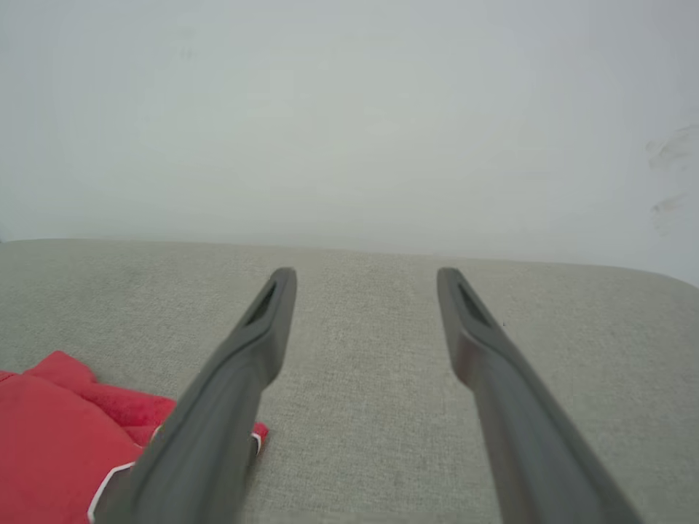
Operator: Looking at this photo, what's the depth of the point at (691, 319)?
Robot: 34.1 centimetres
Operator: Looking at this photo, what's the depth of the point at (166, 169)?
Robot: 67.5 centimetres
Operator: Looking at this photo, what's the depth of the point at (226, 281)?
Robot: 42.4 centimetres
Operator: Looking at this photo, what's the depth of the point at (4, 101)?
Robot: 67.1 centimetres
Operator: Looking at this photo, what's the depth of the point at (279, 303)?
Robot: 9.3 centimetres
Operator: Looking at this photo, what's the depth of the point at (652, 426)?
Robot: 24.0 centimetres
